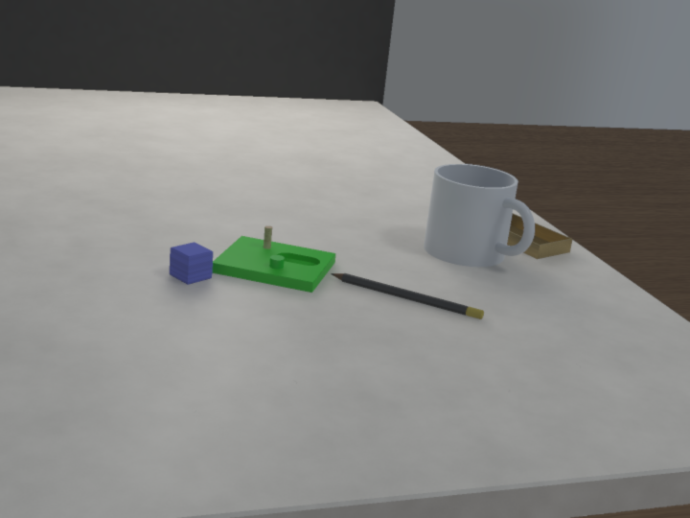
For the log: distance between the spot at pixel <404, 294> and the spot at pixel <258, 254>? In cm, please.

14.0 cm

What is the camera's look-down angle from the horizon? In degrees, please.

21 deg

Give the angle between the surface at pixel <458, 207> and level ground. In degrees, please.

90 deg

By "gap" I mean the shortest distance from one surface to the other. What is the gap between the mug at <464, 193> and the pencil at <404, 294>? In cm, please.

10.5 cm

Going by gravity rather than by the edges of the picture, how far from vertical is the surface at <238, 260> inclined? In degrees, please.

90 deg

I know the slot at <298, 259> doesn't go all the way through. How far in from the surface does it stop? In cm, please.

0.5 cm

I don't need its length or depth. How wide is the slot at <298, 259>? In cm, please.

2.2 cm

